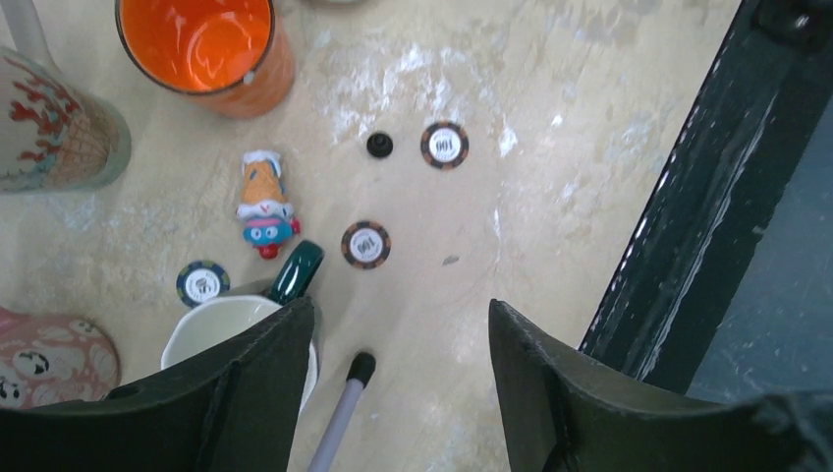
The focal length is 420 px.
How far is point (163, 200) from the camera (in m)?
0.327
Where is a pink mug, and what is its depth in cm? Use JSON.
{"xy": [59, 358], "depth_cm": 27.3}
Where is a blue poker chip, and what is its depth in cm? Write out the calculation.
Pixel: (203, 280)
Edge pixels: (177, 292), (224, 269)
Size in pixels = √((224 − 177)² + (292 − 269)²) = 52 px
Physical size ≈ 4.0 cm
Distance = focal length × physical size / size in pixels = 420 × 4.0 / 52 = 32.3 cm
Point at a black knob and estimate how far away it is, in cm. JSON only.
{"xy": [380, 143], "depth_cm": 33.7}
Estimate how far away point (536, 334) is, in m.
0.108
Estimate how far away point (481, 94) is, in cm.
35.1
